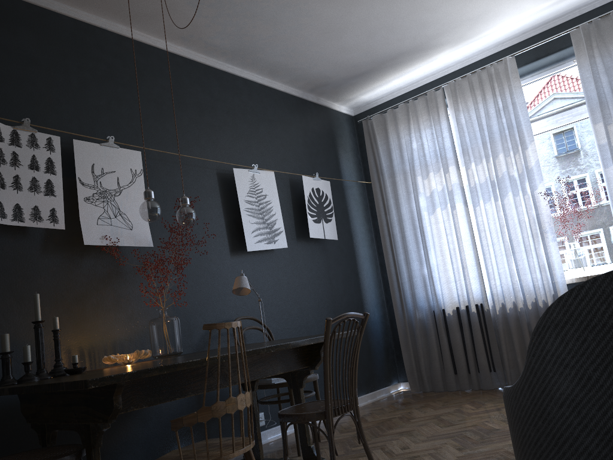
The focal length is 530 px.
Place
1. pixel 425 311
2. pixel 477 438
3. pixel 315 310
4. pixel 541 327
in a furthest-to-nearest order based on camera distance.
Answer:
pixel 425 311 > pixel 315 310 > pixel 477 438 > pixel 541 327

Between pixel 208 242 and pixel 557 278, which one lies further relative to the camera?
pixel 557 278

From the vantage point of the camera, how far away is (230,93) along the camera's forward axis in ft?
14.5

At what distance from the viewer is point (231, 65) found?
4.44 m

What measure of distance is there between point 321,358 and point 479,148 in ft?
9.06

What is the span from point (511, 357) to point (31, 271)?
371 cm

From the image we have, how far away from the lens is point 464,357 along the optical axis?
188 inches

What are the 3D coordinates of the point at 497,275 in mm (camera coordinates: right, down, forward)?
(1650, 318, 4593)

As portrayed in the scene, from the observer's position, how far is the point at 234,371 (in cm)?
252

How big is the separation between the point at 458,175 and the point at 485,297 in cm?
112

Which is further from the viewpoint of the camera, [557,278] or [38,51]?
[557,278]

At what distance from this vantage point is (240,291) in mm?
3351

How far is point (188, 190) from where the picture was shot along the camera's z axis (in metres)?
3.84

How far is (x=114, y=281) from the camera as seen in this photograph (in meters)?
3.24

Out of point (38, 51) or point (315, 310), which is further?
point (315, 310)

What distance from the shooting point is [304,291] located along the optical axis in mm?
4571

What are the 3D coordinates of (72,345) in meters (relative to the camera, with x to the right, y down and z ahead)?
(-1.31, 0.60, 2.97)

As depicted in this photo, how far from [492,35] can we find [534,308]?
236 cm

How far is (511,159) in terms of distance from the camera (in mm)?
4522

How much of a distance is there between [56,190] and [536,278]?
3.60m

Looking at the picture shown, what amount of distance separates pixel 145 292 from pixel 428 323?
9.31 feet

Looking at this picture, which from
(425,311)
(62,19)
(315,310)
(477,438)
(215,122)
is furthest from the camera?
(425,311)

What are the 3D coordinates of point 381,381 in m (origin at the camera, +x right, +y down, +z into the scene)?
(0.73, 1.38, 5.15)
